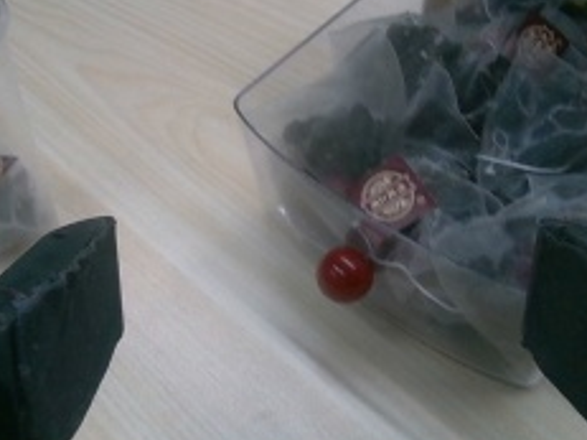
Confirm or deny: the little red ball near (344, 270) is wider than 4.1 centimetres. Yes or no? No
